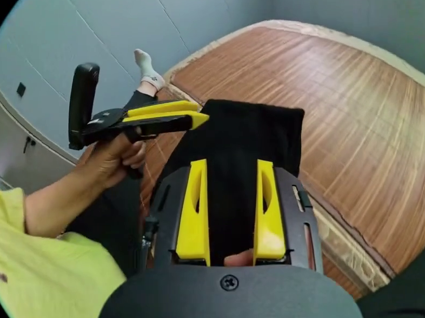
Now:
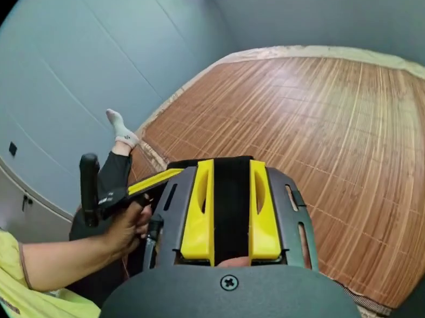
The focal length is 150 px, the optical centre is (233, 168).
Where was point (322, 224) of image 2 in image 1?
[348, 180]
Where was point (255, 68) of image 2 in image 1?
[298, 41]
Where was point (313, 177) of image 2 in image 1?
[345, 144]
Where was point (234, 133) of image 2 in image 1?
[278, 92]
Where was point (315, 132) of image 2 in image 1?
[350, 111]
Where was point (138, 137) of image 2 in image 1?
[165, 80]
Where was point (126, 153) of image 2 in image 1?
[152, 94]
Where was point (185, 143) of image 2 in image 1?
[224, 91]
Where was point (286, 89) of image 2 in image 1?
[328, 68]
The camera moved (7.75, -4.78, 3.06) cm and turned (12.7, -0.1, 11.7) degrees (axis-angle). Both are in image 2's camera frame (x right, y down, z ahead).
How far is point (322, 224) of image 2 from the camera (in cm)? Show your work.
Match in image 1: (348, 180)
Lens distortion: too large to triangulate
Depth ~ 16.8 cm
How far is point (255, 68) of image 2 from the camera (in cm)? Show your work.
Match in image 1: (298, 41)
Lens distortion: too large to triangulate
Depth ~ 51.0 cm
